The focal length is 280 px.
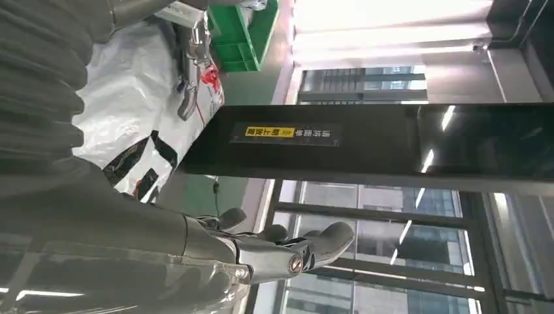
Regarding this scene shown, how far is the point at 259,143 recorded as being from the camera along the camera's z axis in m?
0.473

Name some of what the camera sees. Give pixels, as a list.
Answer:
- parcel [138,110]

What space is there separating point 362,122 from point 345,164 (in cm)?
8.0

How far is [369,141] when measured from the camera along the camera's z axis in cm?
42.5

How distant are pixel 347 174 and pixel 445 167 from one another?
12.8 centimetres

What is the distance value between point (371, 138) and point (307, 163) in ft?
0.341

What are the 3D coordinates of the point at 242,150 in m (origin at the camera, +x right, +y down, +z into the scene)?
(-0.058, -0.014, 0.473)

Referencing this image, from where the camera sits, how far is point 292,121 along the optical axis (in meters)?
0.481

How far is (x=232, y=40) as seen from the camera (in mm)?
593

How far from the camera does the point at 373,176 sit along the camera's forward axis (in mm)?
400

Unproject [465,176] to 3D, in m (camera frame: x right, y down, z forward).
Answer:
(0.245, 0.023, 0.365)

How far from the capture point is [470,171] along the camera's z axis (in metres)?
0.366

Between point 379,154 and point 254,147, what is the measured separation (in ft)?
0.643

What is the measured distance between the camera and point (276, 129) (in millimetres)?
480

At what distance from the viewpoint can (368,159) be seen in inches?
16.18
